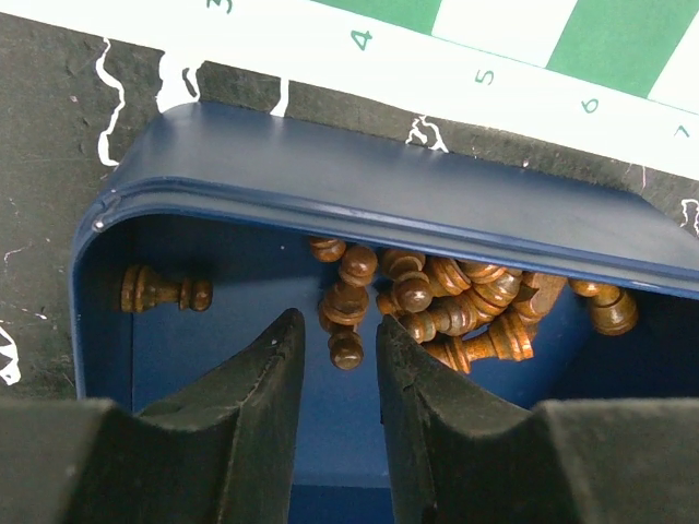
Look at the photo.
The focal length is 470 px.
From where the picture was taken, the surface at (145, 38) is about 12.1 cm away.
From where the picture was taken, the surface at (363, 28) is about 12.5 cm away.
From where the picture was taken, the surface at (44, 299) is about 16.3 cm away.
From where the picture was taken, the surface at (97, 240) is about 9.3 cm away.
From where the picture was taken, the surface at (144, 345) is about 17.6 cm away.
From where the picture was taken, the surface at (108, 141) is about 13.5 cm away.
